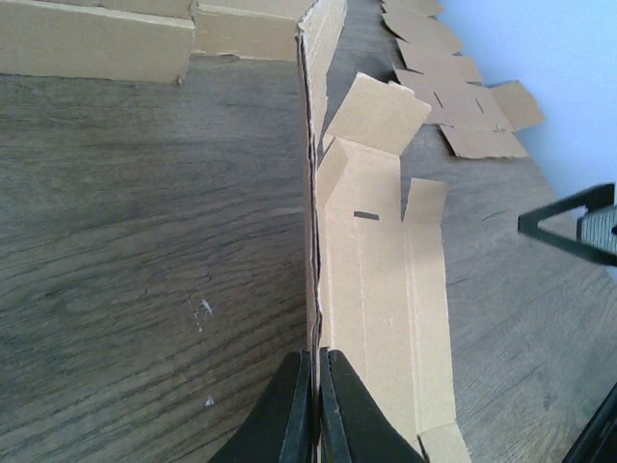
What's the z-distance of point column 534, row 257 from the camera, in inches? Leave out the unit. 19.9
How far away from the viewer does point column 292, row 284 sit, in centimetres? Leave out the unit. 31.2
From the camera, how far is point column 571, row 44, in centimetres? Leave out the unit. 61.2
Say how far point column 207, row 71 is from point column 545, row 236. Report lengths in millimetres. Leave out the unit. 345
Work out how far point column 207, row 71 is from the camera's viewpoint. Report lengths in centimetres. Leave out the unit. 37.3
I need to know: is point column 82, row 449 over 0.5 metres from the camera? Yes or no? No
